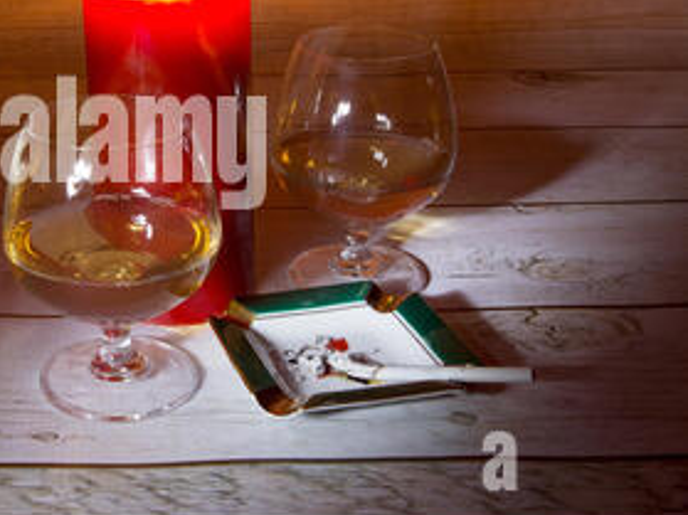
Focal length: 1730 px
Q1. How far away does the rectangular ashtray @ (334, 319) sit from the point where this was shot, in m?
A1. 0.714

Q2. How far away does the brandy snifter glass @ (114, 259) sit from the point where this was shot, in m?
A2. 0.695

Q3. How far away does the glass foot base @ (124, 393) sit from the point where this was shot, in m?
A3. 0.677

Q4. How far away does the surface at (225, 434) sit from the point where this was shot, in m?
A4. 0.651

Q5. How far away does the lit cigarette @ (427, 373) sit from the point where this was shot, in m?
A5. 0.666

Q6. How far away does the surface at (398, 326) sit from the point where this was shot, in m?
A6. 0.706

